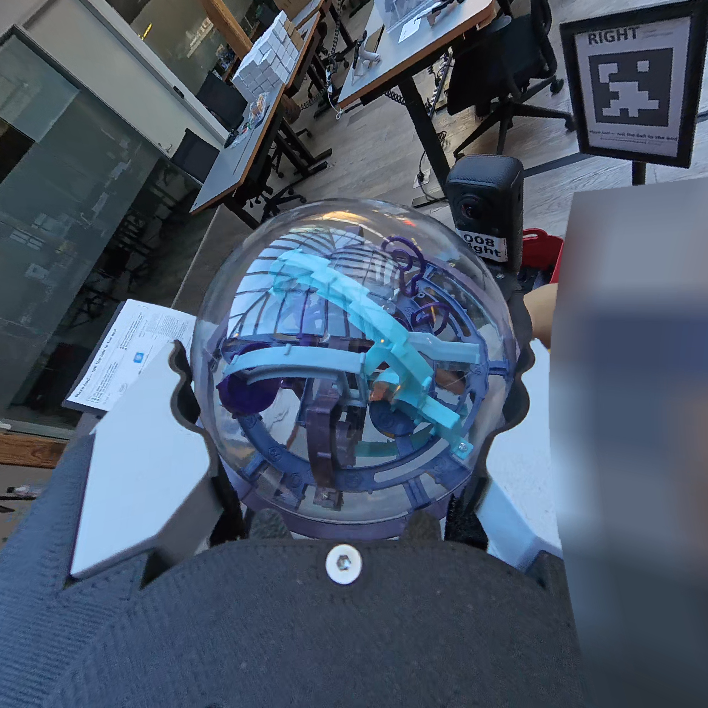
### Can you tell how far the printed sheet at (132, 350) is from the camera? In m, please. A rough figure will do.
The depth is 0.76 metres.

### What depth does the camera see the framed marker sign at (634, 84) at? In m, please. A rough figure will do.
The framed marker sign at (634, 84) sits about 0.59 metres away.

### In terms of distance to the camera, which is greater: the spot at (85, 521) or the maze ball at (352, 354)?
The maze ball at (352, 354) is more distant.

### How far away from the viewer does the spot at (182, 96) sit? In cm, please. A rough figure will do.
About 432 centimetres from the camera.

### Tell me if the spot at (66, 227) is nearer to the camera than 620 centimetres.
Yes

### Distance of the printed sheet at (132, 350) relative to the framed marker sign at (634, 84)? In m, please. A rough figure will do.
Looks like 1.23 metres.

